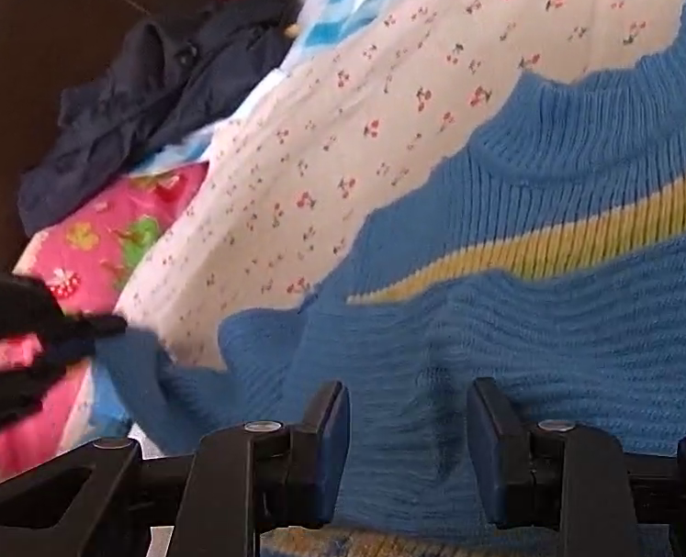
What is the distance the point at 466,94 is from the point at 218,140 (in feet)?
1.68

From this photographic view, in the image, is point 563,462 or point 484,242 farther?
point 484,242

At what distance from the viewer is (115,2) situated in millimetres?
1331

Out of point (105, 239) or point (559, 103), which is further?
point (105, 239)

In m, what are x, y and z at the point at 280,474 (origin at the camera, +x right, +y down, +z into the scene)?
(-0.009, 0.028, 0.095)

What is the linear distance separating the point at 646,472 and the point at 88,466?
76mm

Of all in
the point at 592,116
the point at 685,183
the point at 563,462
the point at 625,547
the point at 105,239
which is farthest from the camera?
the point at 105,239

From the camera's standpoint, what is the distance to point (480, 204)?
257mm

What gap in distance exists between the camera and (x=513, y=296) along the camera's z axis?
0.683 ft

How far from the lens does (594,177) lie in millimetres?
214

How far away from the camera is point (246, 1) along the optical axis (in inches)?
40.19

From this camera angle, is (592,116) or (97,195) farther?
(97,195)

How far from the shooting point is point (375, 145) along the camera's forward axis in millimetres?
443

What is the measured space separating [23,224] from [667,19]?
90.0cm

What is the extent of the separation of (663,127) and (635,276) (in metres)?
0.06

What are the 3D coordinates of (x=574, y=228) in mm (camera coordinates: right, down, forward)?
(73, -16, 208)

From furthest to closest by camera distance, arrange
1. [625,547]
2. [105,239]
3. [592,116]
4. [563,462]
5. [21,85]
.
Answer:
[21,85] → [105,239] → [592,116] → [563,462] → [625,547]

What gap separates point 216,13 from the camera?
3.543 feet

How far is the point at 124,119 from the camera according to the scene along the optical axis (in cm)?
85.0

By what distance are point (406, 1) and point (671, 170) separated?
45.5cm

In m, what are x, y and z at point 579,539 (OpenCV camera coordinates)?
(0.025, 0.029, 0.067)

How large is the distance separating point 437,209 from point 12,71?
1151mm

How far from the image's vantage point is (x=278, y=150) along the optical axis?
618 millimetres
